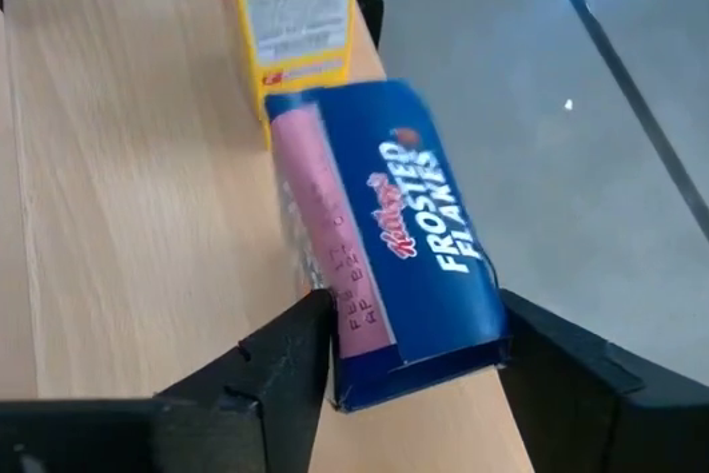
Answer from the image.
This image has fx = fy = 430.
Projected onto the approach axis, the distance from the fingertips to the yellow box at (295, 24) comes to 7.9 centimetres.
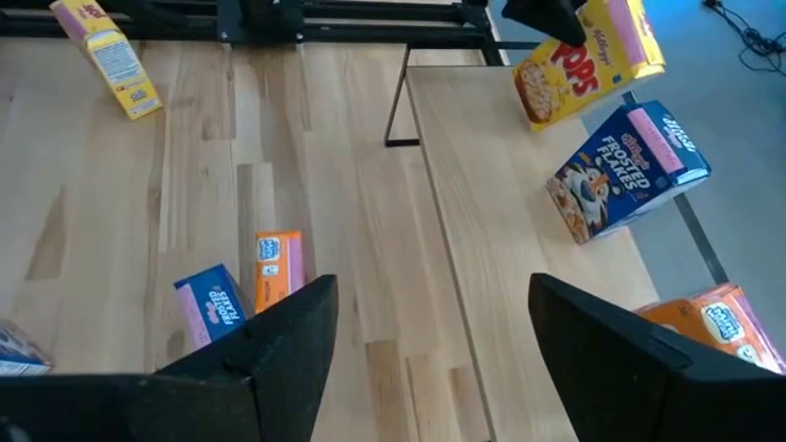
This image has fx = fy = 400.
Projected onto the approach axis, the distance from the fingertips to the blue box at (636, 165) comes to 20.6 centimetres.
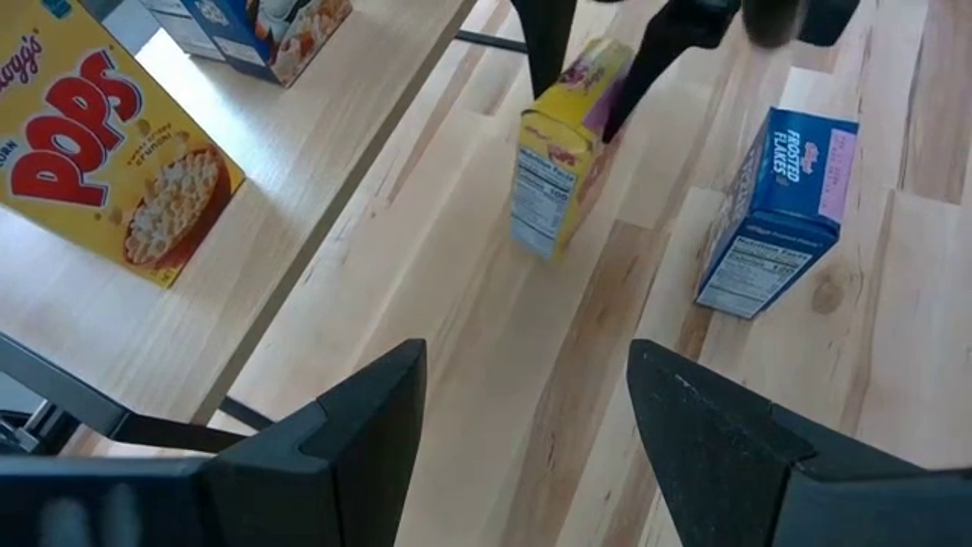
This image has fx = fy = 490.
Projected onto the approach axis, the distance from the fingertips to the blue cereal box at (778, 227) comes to 13.5 centimetres.
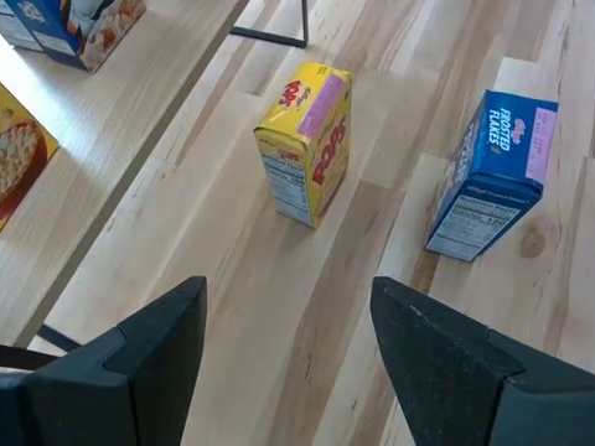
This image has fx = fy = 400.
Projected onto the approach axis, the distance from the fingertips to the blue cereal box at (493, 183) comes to 13.3 centimetres.
